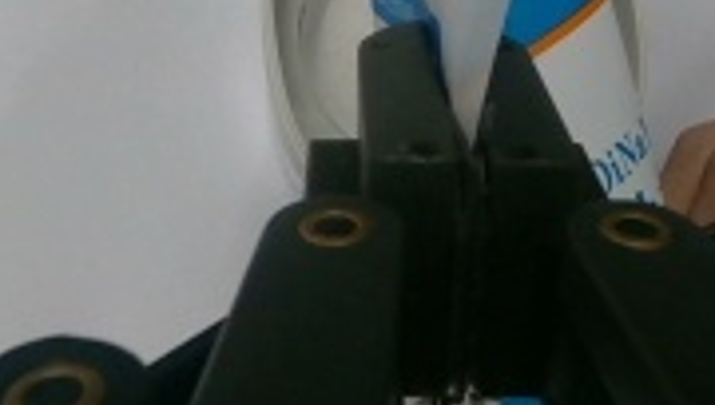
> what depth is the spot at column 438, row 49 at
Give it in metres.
0.116 metres.
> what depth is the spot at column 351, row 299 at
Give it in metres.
0.069 metres.
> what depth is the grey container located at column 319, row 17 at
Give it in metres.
0.188 metres.
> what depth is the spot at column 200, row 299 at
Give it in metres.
0.263 metres.
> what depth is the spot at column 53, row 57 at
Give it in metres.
0.262 metres.
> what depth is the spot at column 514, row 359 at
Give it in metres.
0.089 metres.
